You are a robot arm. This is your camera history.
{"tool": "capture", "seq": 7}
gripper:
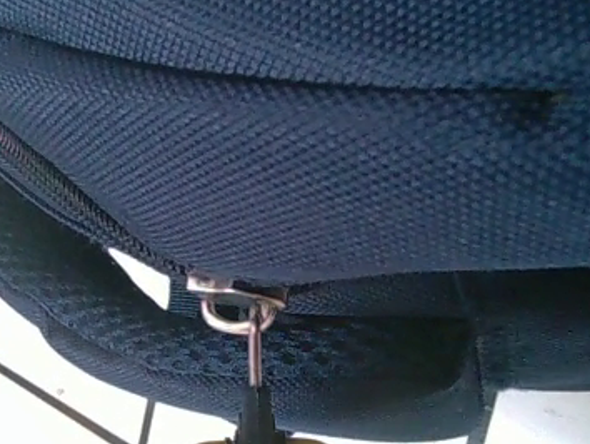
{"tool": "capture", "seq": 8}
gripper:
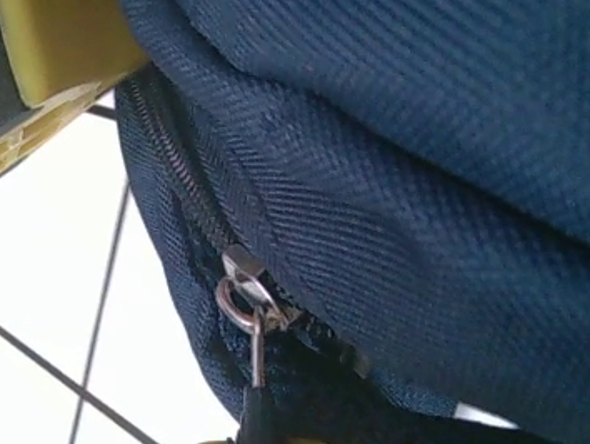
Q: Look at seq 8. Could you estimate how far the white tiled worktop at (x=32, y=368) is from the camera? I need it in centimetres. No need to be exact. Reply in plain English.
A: The estimated depth of the white tiled worktop at (x=32, y=368) from the camera is 25 centimetres.
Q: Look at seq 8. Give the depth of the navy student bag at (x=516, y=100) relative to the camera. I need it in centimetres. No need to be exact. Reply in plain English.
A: Relative to the camera, the navy student bag at (x=516, y=100) sits at a depth of 5 centimetres.
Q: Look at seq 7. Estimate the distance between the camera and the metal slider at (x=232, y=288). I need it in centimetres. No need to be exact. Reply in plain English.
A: The metal slider at (x=232, y=288) has a depth from the camera of 10 centimetres.
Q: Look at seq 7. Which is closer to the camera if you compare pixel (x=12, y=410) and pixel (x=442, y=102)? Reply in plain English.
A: From the camera's viewpoint, the closer of pixel (x=12, y=410) and pixel (x=442, y=102) is pixel (x=442, y=102).
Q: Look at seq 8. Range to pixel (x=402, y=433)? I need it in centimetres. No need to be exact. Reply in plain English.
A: In camera coordinates, pixel (x=402, y=433) has a depth of 9 centimetres.
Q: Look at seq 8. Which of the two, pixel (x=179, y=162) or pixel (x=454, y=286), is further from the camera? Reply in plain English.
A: Given pixel (x=179, y=162) and pixel (x=454, y=286), the farther one from the lens is pixel (x=179, y=162).
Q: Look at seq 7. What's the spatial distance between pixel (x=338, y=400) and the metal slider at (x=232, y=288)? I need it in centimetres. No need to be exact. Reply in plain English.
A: The real-world distance between pixel (x=338, y=400) and the metal slider at (x=232, y=288) is approximately 3 centimetres.
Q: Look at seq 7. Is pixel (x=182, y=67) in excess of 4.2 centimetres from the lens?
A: Yep.
